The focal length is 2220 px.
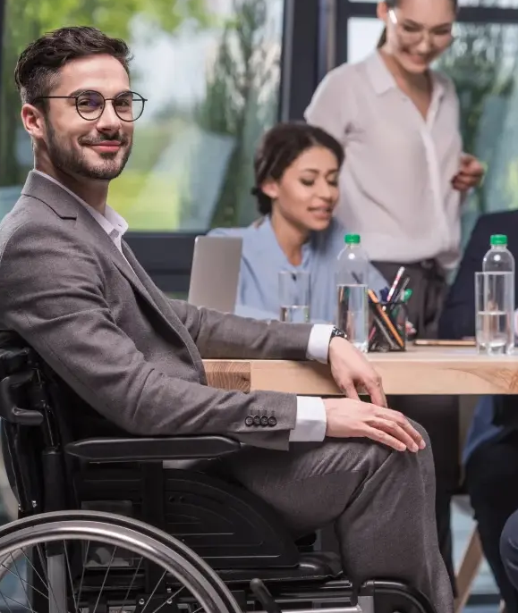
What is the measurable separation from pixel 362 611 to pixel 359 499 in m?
0.18

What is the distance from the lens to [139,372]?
3.24 m

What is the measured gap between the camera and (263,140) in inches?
265

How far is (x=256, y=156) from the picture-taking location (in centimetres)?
676

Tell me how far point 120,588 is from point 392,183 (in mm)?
3858

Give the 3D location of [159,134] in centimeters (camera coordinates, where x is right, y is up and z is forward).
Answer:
(-36, 63, 813)

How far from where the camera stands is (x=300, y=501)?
3418 millimetres

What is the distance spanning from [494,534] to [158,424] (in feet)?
8.12

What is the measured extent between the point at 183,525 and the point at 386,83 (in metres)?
3.79

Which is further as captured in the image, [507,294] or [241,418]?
[507,294]

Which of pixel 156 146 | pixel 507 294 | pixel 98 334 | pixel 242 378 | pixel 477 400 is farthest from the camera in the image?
pixel 156 146

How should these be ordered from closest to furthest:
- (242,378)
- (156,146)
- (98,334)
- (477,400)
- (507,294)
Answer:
(98,334) < (242,378) < (507,294) < (477,400) < (156,146)

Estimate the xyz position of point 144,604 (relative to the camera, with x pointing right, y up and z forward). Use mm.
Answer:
(-168, -437, 3244)

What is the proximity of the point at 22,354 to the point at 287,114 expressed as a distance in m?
4.99

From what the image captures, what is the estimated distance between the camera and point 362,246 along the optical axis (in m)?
6.82

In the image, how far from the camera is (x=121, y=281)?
3.46 meters

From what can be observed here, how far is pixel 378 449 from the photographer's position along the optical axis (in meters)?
3.39

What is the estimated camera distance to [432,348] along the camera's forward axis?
4826 mm

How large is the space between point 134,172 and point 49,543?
5024 millimetres

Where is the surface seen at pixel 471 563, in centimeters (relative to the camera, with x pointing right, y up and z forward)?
(57, -69, 595)

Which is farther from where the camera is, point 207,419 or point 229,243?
point 229,243

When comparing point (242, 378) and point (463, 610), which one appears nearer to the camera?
point (242, 378)

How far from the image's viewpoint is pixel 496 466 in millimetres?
5567
